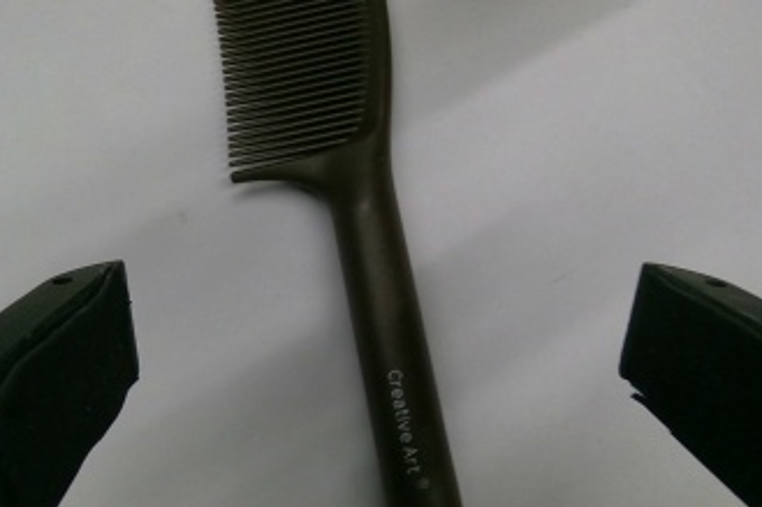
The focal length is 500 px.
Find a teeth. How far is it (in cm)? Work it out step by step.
Pixel: (295, 40)
Edge pixels: (225, 84), (364, 84)
Apparent span = 364 - 225 = 139 px
Physical span ≈ 4.2 cm
Depth = focal length * physical span / apparent span = 500 * 4.2 / 139 = 15.1 cm
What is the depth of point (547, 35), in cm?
15.3
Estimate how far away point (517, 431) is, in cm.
14.0
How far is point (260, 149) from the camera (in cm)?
14.7
